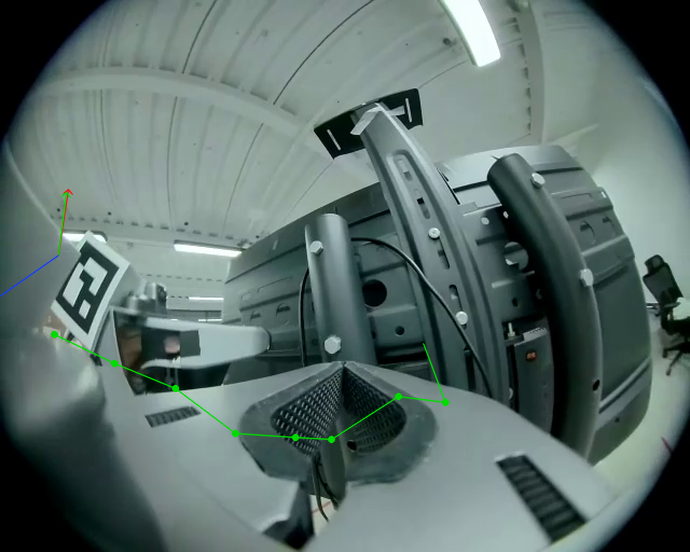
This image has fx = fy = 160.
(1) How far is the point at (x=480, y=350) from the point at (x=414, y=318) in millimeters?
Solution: 70
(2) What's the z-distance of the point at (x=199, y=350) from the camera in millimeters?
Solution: 90
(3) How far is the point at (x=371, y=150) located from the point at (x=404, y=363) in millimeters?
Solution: 298
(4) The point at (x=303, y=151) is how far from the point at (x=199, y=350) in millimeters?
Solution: 1669
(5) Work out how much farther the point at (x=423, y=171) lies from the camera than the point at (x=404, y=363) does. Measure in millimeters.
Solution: 24
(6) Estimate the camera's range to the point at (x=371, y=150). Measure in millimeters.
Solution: 215
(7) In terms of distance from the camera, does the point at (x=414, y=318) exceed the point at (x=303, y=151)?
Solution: no
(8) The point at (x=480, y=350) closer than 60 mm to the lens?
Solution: no
